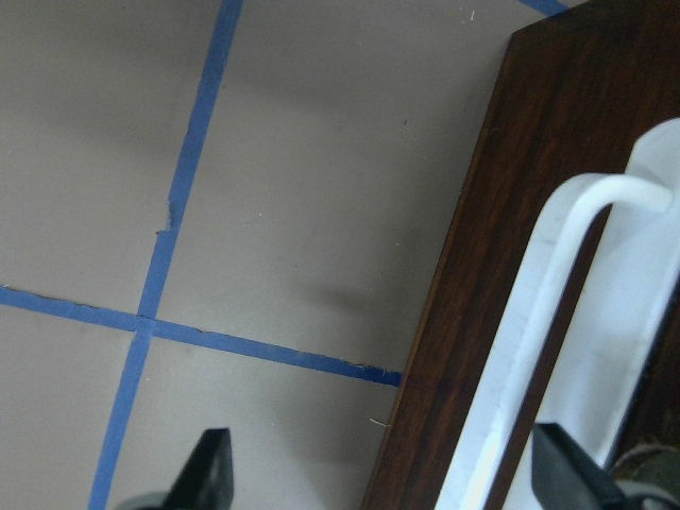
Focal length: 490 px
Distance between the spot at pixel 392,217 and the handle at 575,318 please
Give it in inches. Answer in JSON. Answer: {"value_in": 5.9}
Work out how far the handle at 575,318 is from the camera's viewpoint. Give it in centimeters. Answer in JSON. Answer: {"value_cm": 15.7}
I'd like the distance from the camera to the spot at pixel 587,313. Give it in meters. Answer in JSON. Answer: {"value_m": 0.152}
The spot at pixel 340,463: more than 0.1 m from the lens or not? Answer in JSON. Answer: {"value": true}
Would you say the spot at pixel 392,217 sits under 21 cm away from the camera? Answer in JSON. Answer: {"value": false}
